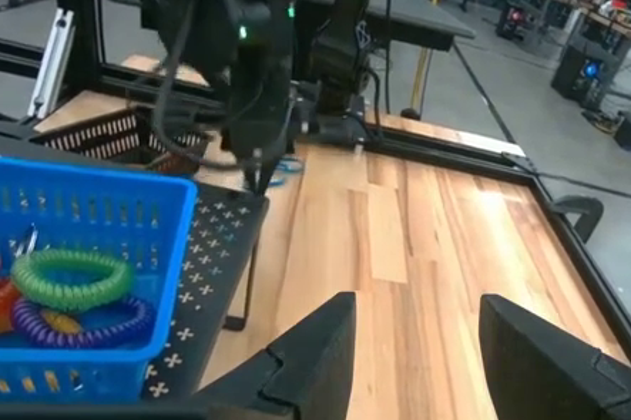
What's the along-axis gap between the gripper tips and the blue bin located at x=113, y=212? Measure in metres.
About 0.123 metres
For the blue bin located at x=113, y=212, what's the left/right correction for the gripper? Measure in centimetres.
Left: 14.6 centimetres
